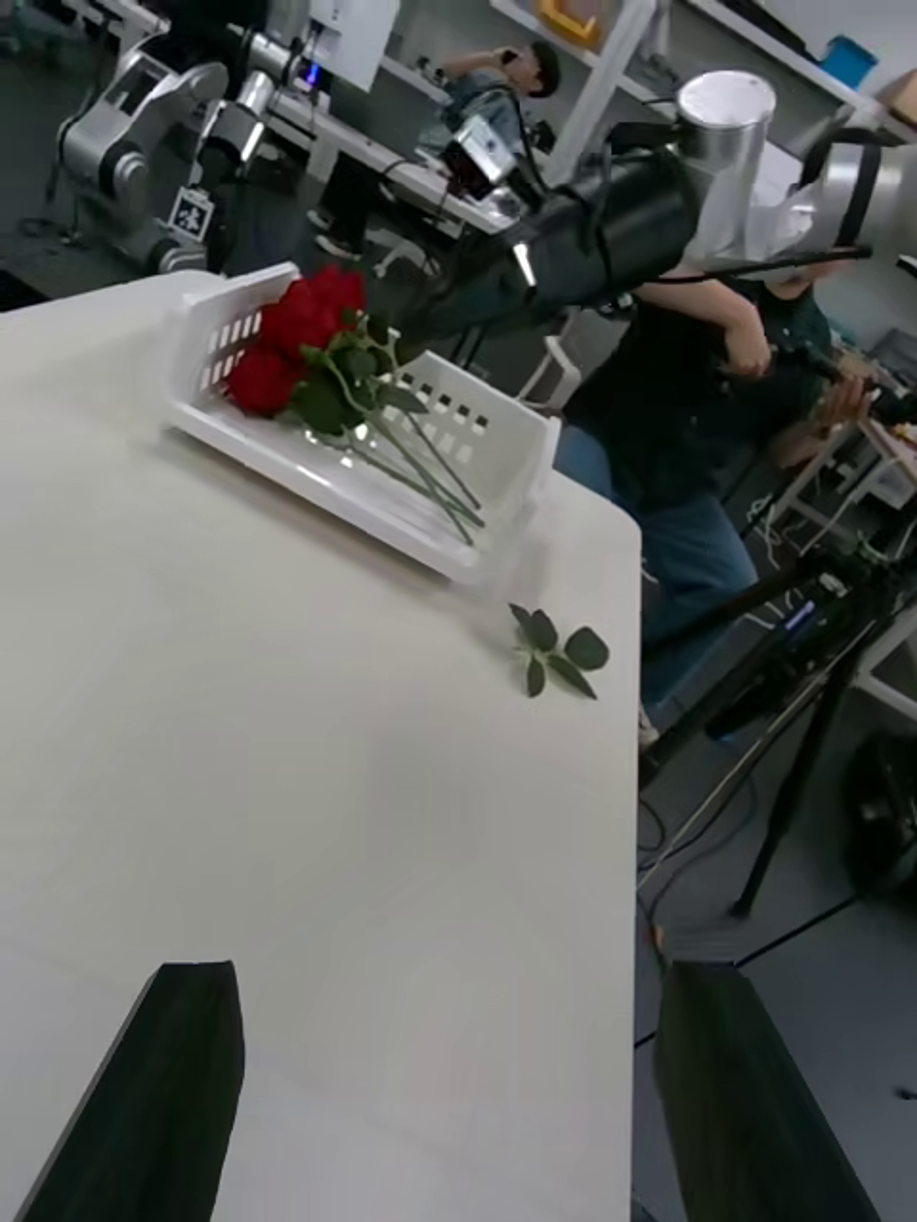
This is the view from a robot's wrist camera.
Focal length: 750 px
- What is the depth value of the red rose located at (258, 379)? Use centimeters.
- 73.6 cm
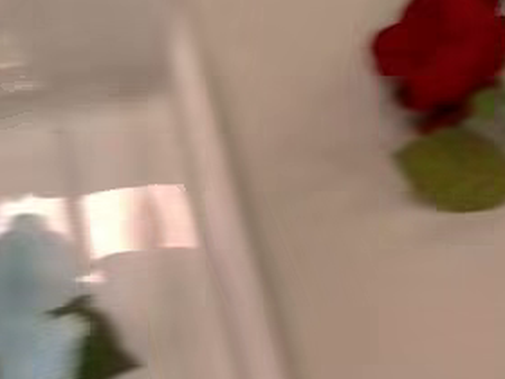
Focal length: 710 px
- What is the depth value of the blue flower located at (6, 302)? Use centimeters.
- 30.6 cm
